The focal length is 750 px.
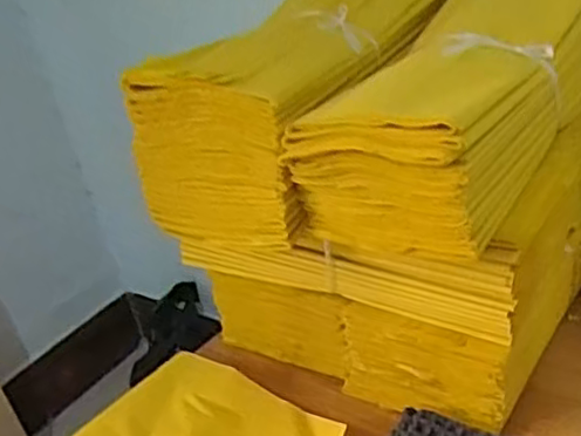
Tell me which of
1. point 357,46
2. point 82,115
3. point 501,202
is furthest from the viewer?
point 82,115

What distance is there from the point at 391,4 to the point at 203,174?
9.19 inches

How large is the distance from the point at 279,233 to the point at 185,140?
99 millimetres

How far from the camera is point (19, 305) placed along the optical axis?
48.91 inches

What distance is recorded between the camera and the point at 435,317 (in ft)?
1.829

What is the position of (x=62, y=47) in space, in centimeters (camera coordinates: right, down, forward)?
(-35.7, -26.9, 125.3)

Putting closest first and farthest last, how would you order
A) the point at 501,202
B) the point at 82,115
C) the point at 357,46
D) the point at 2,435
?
the point at 501,202
the point at 357,46
the point at 2,435
the point at 82,115

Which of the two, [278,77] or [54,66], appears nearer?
[278,77]

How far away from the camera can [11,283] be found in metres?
1.252

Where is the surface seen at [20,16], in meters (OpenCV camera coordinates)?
(-0.408, -0.306, 1.219)

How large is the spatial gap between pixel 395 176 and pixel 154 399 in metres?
0.310

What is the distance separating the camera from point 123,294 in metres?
1.395

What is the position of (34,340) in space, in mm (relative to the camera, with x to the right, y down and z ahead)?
(-408, 198, 1258)

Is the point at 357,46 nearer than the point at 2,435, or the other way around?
the point at 357,46

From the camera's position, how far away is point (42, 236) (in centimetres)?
128.1

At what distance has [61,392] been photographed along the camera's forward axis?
1296mm

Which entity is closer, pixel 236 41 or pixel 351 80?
pixel 351 80

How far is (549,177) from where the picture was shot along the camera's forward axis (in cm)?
54.1

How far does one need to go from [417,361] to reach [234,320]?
192mm

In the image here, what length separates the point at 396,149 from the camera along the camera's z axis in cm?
47.3

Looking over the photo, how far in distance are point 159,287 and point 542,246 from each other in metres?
1.012

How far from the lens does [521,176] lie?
0.524m

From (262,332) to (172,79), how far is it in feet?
0.795
